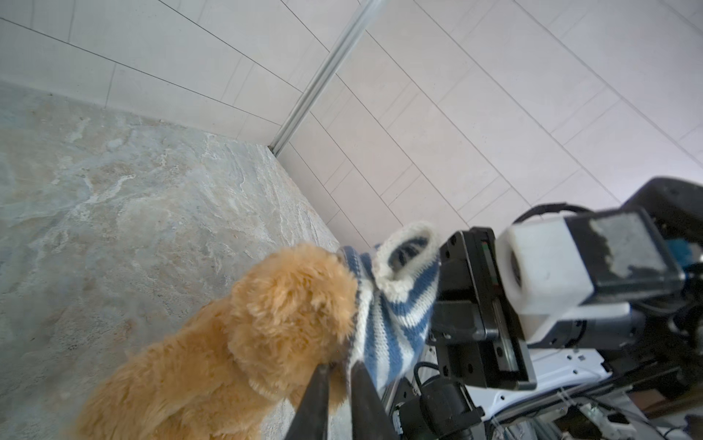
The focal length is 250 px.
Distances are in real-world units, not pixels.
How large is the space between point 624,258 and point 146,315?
404 mm

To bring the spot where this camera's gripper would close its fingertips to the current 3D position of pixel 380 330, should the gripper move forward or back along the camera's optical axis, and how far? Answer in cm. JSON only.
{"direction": "forward", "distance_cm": 4.0}

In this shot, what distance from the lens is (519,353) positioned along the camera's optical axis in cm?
15.0

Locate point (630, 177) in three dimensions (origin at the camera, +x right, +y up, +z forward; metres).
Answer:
(0.632, 0.116, 0.531)

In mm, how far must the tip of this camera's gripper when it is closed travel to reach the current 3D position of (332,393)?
48

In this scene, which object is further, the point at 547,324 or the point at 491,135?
the point at 491,135

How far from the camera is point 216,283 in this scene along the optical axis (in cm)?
38.7

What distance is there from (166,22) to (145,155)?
22.5 cm

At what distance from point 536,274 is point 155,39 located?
642 millimetres

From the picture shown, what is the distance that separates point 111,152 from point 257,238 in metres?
0.268

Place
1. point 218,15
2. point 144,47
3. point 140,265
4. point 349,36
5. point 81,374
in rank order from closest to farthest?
point 81,374, point 140,265, point 144,47, point 218,15, point 349,36

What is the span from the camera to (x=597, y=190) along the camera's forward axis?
1.820 feet

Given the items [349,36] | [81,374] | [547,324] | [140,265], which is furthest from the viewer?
[349,36]

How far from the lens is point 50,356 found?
223mm

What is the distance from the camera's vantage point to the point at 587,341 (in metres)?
0.171

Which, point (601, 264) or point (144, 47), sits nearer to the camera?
point (601, 264)

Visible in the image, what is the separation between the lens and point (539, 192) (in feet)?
1.962

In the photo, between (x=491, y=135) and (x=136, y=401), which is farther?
(x=491, y=135)

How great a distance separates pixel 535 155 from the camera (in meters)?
0.592

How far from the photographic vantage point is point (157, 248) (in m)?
0.356

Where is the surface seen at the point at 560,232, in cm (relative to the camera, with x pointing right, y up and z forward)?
(8.9, 0.1, 9.8)

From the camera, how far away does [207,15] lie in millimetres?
472

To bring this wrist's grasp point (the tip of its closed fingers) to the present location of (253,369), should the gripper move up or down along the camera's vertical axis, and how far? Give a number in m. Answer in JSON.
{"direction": "down", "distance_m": 0.025}

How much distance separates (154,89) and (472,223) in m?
0.800

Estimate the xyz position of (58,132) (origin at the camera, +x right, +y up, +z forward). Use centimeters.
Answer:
(-41.2, 14.1, 35.9)

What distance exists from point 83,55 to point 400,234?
588mm

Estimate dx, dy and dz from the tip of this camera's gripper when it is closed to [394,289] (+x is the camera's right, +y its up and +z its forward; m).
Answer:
(0.031, 0.023, 0.038)
